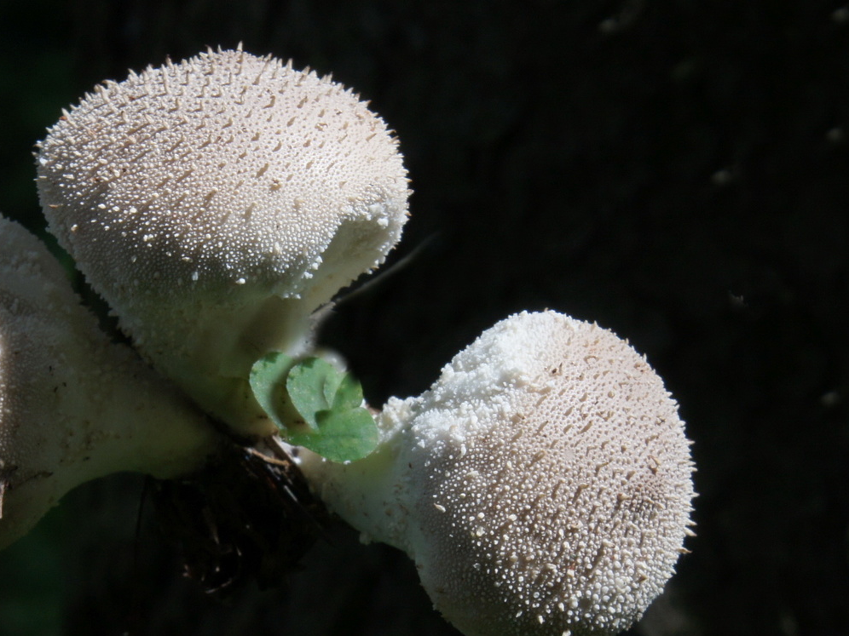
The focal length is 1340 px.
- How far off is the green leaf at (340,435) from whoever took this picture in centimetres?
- That's 14.4 centimetres.
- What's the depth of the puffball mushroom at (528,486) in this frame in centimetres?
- About 13.2 centimetres from the camera.
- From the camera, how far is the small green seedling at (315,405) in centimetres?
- It's roughly 14.5 centimetres from the lens.
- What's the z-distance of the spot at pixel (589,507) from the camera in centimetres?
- Estimated at 13.2 centimetres.
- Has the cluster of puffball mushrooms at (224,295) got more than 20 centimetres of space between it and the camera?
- no
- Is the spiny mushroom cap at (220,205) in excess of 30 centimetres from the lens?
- no
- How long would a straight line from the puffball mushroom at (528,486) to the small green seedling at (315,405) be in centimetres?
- Looks like 2.5 centimetres.
